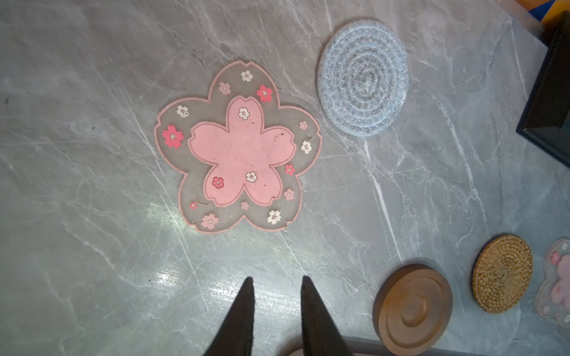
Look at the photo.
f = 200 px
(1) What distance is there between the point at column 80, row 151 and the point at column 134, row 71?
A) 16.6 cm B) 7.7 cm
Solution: B
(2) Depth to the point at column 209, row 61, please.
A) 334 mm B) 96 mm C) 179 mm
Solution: C
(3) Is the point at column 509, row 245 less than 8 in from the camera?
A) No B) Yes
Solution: A
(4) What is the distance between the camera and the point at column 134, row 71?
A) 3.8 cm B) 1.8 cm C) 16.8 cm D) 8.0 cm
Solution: C
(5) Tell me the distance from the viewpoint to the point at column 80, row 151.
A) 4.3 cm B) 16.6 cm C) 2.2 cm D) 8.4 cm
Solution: B
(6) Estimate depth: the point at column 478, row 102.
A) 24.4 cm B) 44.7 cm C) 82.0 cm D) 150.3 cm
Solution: A
